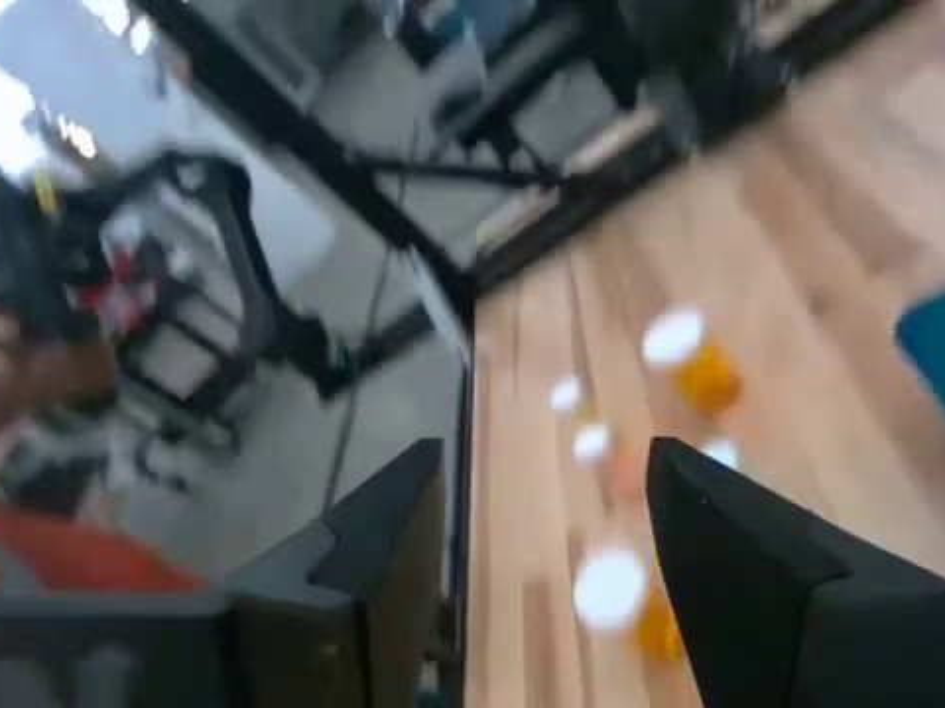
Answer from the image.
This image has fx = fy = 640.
Operator: Are the gripper fingertips closer than 16 cm to the bottles at [693, 368]? Reply YES or NO.
Robot: NO.
